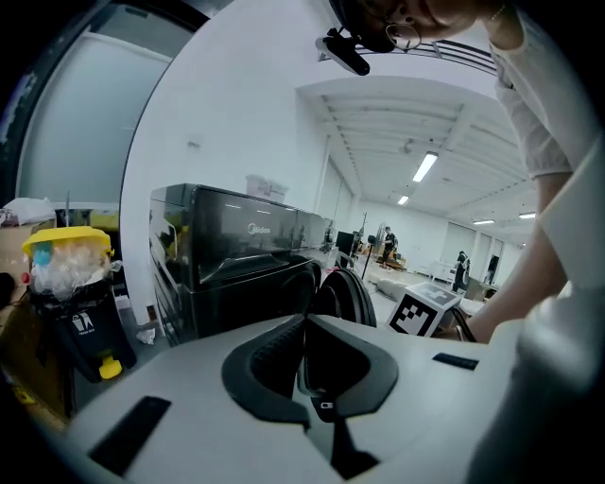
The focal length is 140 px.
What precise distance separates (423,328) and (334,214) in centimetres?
387.4

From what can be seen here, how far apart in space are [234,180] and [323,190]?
2177mm

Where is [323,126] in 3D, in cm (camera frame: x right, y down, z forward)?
(37.1, -193.5, 193.0)

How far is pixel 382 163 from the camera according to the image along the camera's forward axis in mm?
2849

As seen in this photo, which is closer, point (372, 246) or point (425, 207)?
point (372, 246)

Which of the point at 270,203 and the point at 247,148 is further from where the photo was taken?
the point at 247,148

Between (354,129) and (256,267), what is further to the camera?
(354,129)

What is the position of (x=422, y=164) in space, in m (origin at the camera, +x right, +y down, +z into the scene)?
(2.058, -1.363, 1.802)

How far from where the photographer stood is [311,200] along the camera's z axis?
224.7cm

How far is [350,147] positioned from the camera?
8.827 ft

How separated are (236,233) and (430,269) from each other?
6.275 m

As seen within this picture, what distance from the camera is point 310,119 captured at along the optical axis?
1.604m

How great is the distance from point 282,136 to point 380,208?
16.848 feet

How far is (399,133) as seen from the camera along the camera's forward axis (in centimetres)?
171.3

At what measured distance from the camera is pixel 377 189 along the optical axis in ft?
15.219

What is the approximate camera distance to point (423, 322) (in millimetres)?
123

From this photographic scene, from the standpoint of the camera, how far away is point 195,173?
761 mm
